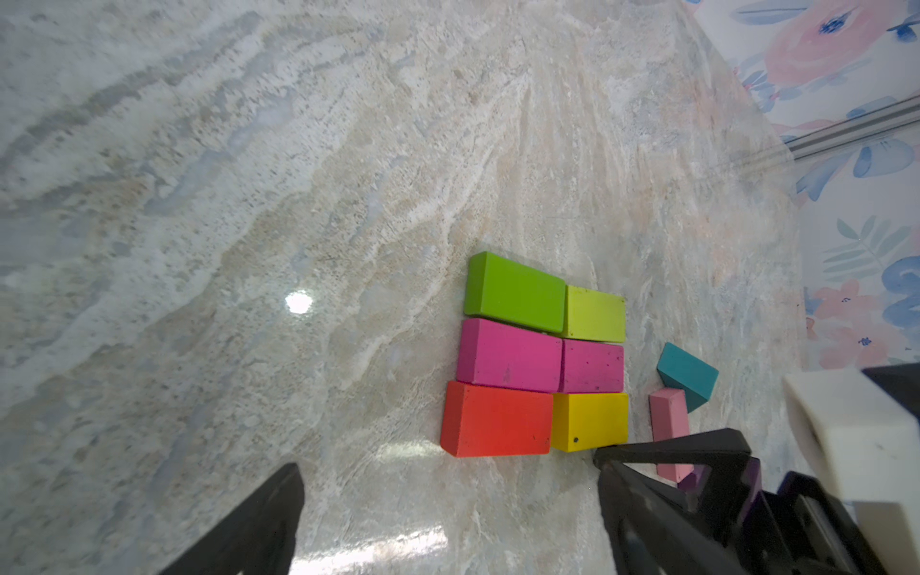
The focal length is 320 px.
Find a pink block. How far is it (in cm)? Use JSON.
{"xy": [512, 358], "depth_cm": 16.3}
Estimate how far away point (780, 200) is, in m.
0.510
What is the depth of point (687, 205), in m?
0.322
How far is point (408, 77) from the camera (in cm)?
15.8
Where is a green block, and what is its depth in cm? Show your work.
Position in the image: (515, 294)
Endpoints: (510, 322), (522, 264)
Span in pixels = √((522 - 510)² + (322 - 264)²) = 59 px
Physical span ≈ 2.9 cm
Depth = focal length · physical span / span in pixels = 320 · 2.9 / 59 = 15.7 cm
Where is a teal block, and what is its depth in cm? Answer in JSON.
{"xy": [685, 372], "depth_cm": 26.3}
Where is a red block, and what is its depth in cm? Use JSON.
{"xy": [496, 420], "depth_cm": 15.4}
